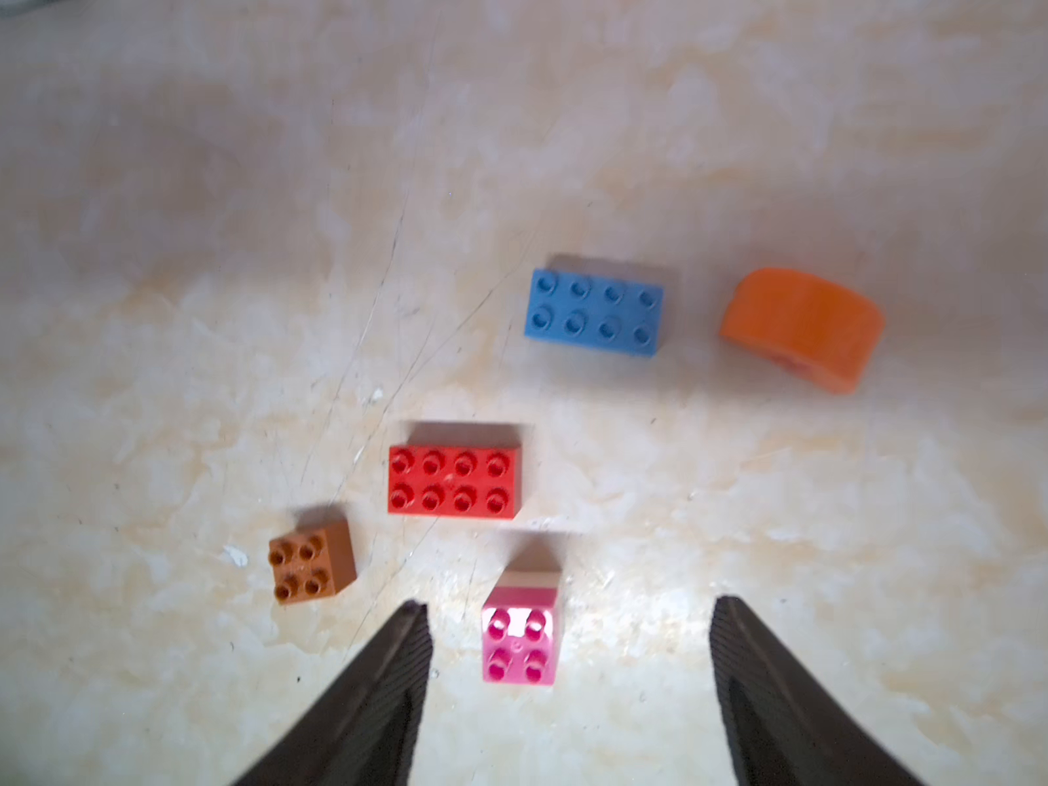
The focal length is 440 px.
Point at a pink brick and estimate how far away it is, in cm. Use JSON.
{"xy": [519, 610], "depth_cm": 19.2}
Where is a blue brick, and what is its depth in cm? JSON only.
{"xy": [593, 312], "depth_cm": 21.2}
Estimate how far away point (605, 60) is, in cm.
23.3
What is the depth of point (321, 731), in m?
0.06
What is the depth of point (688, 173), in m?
0.23
